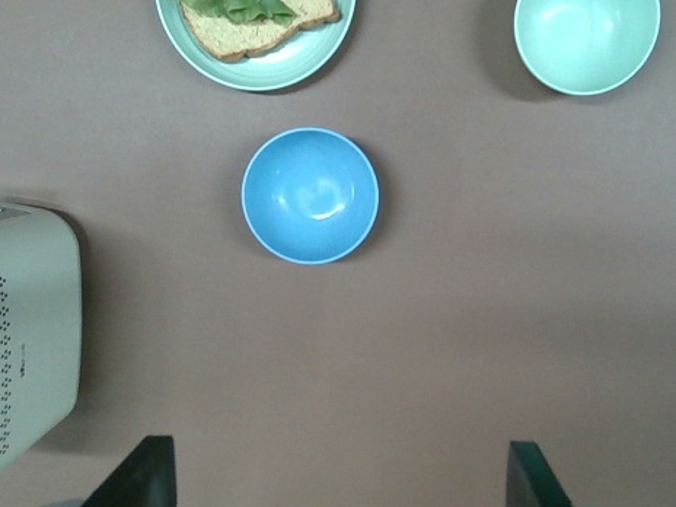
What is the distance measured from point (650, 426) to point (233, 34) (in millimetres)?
623

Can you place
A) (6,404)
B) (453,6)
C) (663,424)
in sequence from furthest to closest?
(663,424) > (453,6) > (6,404)

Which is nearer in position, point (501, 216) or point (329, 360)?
point (501, 216)

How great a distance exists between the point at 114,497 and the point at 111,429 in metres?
0.62

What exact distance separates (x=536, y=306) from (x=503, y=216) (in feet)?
0.35

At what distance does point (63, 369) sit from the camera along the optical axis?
613 mm

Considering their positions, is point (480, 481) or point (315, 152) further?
point (480, 481)

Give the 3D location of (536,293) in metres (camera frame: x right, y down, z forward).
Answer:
(0.219, 0.044, 0.606)

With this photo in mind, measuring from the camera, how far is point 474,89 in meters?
0.58

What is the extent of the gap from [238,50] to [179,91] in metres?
0.08

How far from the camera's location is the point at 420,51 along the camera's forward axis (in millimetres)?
577

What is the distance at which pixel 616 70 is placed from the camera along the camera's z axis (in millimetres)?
525

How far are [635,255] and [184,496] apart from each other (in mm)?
593

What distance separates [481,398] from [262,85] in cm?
41.5

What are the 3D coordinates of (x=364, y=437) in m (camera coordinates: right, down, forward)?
(0.032, 0.214, 0.654)

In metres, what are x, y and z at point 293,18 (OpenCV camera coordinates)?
(-0.043, -0.231, 0.558)

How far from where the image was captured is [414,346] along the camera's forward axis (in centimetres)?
63.0

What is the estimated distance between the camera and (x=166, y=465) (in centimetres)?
14.9

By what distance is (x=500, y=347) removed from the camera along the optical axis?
620 mm

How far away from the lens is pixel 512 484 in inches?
5.62

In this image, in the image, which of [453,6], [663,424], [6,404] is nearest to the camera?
[6,404]

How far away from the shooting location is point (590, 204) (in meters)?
0.58

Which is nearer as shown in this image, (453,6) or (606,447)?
(453,6)
